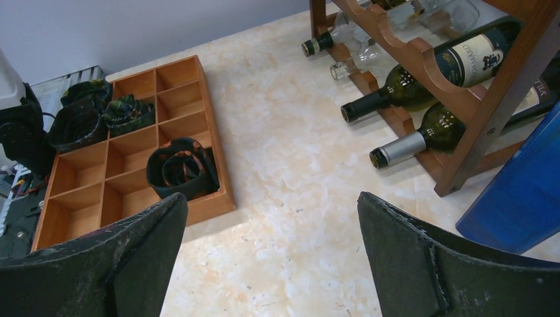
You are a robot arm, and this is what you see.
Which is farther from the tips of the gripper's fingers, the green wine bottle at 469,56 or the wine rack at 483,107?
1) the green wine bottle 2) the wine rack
1
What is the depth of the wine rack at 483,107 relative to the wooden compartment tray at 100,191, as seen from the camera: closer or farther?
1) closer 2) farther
1
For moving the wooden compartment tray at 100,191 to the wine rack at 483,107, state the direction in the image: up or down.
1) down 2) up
2
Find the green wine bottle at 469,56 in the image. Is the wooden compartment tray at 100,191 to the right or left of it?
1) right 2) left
2
